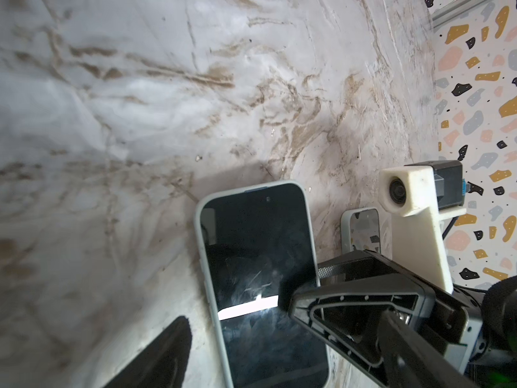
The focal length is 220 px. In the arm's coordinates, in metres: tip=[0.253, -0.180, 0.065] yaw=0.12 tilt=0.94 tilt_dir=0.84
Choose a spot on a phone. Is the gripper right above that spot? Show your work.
Phone: pixel (256, 255)
Spot straight below the gripper: (231, 301)
Offset right in the picture ≈ 0.013 m
Offset up in the picture ≈ 0.024 m
Picture right, in the arm's axes = (cos(yaw), sin(yaw)) = (cos(0.12), sin(0.12)) = (0.993, 0.120)
Picture up, in the arm's axes = (-sin(yaw), cos(yaw)) = (-0.120, 0.993)
Move = offset right * picture right + offset up * picture up = 0.013 * (0.993, 0.120) + 0.024 * (-0.120, 0.993) = (0.010, 0.025) m
New position = tip + move = (0.253, -0.180) + (0.010, 0.025) = (0.263, -0.155) m
Distance to move = sqrt(0.010^2 + 0.025^2) = 0.027 m
Lined up (within 0.02 m)? 0.027 >= 0.02, so no
